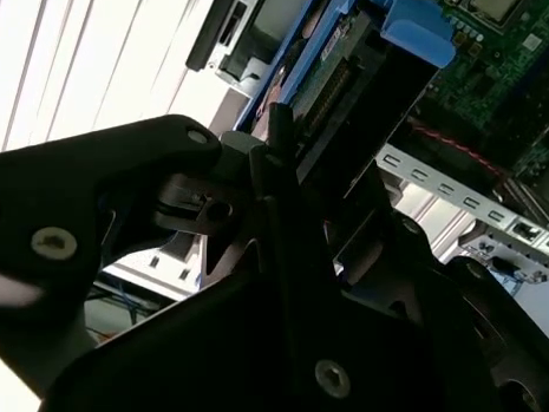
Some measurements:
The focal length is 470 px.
The disk at column 359, row 64 sits 0.124 m from the camera.
A string stretched from pixel column 73, row 102 to pixel column 204, row 339 would measure 0.462 m.
The distance from the camera to pixel column 448, row 211 exceeds that to pixel column 90, row 162 by 0.436 m.
The range from the camera to pixel column 204, row 339 is 0.071 m.
As the crow flies, pixel column 185, row 288 to the disk at column 359, row 64 is 0.520 m.
The camera's distance to pixel column 295, row 7 comes out to 0.266 m.
